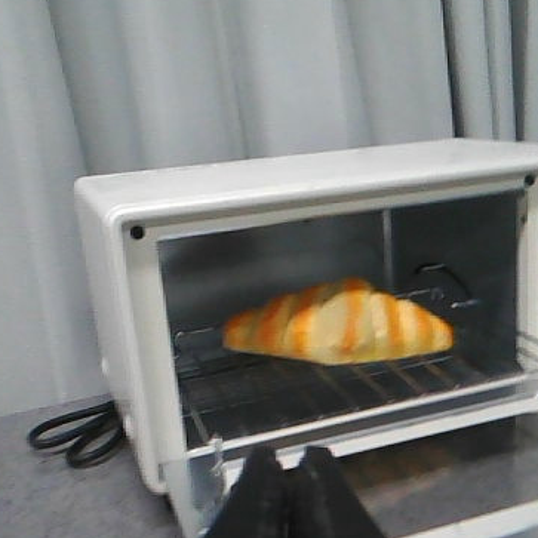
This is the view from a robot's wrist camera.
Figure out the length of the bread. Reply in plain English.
About 140 millimetres.
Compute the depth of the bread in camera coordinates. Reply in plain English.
It's roughly 463 millimetres from the lens.
